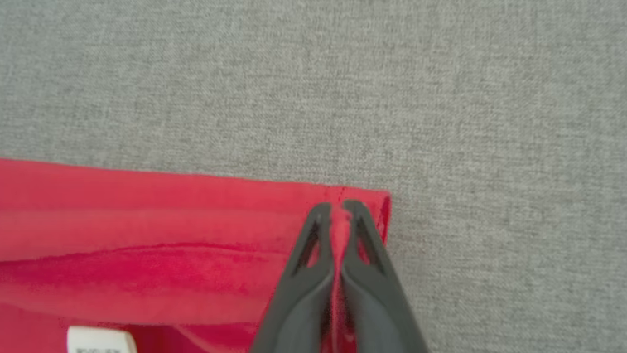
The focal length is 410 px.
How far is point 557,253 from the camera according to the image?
4.88 inches

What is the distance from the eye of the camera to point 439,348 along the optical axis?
125mm

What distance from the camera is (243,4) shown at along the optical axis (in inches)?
6.47

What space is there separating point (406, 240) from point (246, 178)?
5.9cm

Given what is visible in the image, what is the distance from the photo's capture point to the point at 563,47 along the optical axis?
13.9 centimetres

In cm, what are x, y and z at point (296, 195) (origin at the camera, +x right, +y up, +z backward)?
(-0.6, -0.6, -13.8)

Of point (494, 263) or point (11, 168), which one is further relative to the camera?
point (11, 168)

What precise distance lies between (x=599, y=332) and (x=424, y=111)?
87 mm

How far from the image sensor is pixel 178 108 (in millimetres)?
158

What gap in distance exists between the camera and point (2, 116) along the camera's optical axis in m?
0.172

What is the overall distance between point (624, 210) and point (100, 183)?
0.587ft

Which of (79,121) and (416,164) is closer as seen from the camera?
(416,164)

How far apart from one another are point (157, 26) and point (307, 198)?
9.8 cm

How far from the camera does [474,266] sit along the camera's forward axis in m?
0.127

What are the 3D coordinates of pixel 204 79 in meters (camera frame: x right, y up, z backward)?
(-0.042, 0.037, -0.159)

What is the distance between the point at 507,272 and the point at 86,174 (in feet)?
0.500

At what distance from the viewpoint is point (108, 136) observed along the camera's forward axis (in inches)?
6.30

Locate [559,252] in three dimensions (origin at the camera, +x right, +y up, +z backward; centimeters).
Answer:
(7.6, -2.4, -12.4)

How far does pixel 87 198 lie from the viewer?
151 mm

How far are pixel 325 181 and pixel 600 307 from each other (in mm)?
93

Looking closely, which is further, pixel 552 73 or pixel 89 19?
pixel 89 19
